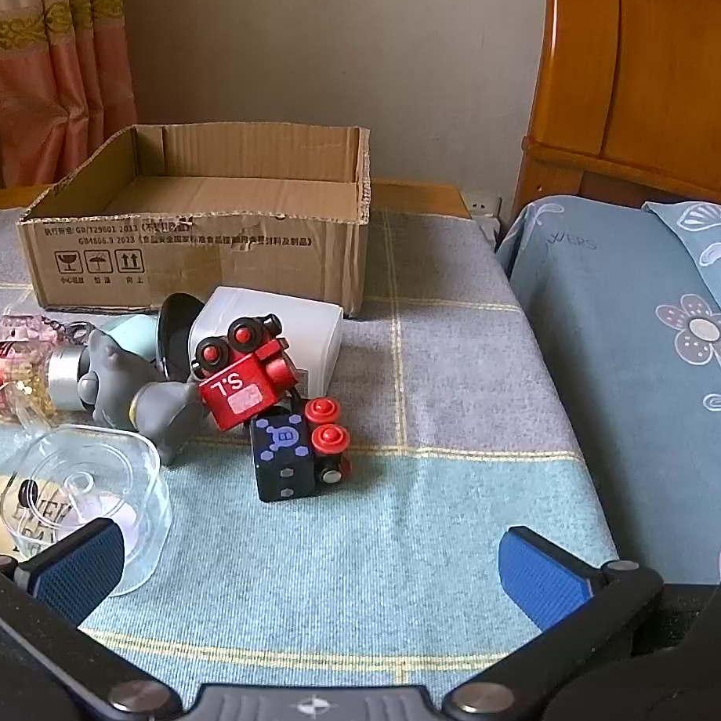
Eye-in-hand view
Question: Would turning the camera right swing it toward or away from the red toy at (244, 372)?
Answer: away from

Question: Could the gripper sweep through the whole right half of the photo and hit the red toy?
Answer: no

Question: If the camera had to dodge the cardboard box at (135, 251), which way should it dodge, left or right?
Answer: right

